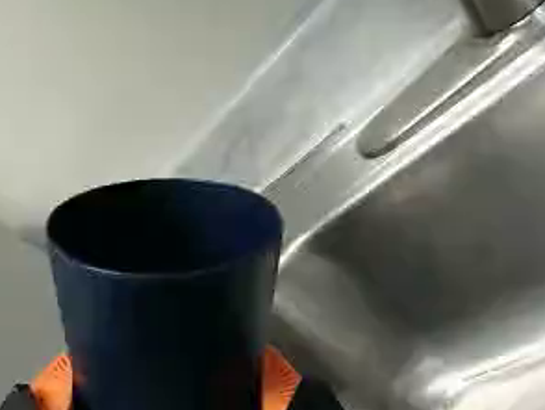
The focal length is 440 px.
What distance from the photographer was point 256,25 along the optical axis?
45.2cm

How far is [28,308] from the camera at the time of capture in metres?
0.445

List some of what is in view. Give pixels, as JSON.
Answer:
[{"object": "dark blue cup", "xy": [165, 358]}]

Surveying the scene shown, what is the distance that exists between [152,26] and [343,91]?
0.627 feet

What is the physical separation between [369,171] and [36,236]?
1.391ft

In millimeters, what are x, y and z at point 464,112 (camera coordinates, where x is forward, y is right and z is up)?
(359, 126, 60)

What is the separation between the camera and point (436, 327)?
0.439 meters

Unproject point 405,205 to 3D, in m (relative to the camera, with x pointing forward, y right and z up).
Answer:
(0.386, 0.099, -0.003)

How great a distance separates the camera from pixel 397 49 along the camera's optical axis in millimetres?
452

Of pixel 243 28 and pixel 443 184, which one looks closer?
pixel 443 184

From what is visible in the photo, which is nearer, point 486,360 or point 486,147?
point 486,147

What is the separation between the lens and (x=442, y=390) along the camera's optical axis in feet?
1.424

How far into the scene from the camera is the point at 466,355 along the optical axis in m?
0.436

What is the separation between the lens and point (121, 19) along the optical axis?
438 millimetres

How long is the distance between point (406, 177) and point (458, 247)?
0.078 metres

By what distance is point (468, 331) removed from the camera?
434 mm

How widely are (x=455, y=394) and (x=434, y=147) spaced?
0.226m
